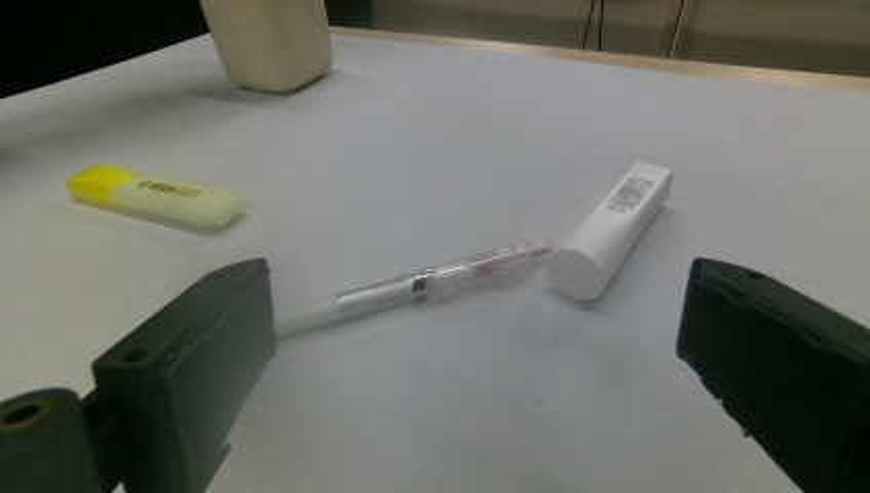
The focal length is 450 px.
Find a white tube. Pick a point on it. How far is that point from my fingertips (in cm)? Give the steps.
Where the fingertips would meet: pixel (469, 280), depth ≈ 11.2 cm
White tube: pixel (614, 226), depth ≈ 18.6 cm
Forward = object depth − fingertip depth = 18.6 − 11.2 = 7.4 cm
Right of the fingertips ≈ 6.7 cm
Down from the fingertips ≈ -1.7 cm
Total distance = √(forward² + right² + down²) = √(7.4² + 6.7² + (-1.7)²) = 10.1 cm
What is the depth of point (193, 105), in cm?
38.5
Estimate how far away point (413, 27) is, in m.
1.648
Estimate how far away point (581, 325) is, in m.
0.174
